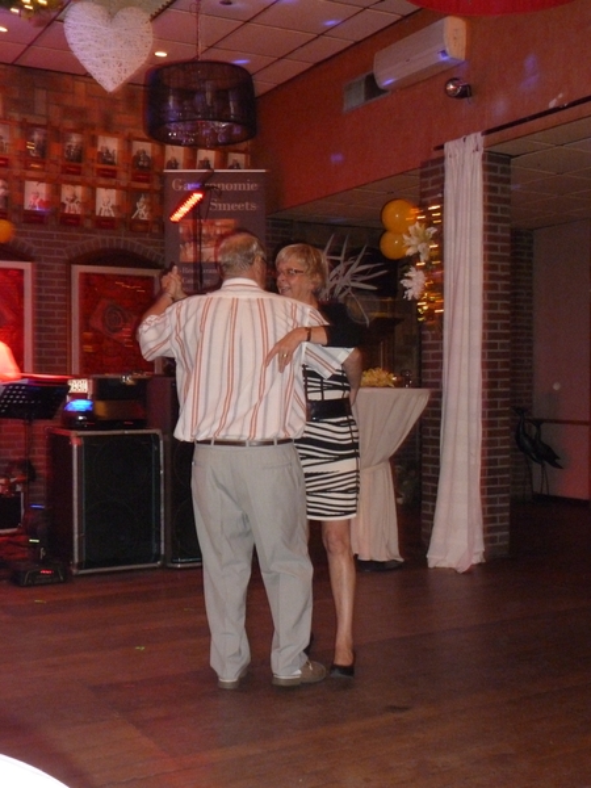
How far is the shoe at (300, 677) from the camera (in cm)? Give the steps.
Opposite edges: (273, 684), (325, 667)
Physical size across the line of sight ≈ 21.5 cm
Apparent size = √((325 - 273)² + (684 - 667)²) = 55 px
Focal length ≈ 930 px
Distance from the camera = focal length · physical size / apparent size = 930 · 21.5 / 55 = 363.5 cm
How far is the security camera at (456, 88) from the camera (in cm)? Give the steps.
Opposite edges: (444, 88), (472, 88)
Physical size across the line of sight ≈ 17.4 cm
Apparent size = 472 - 444 = 28 px
Distance from the camera = focal length · physical size / apparent size = 930 · 17.4 / 28 = 577.9 cm
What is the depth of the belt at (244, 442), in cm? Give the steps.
Opposite edges: (196, 444), (293, 442)
Physical size across the line of sight ≈ 38.1 cm
Apparent size = √((293 - 196)² + (444 - 442)²) = 97 px
Distance from the camera = focal length · physical size / apparent size = 930 · 38.1 / 97 = 365.3 cm
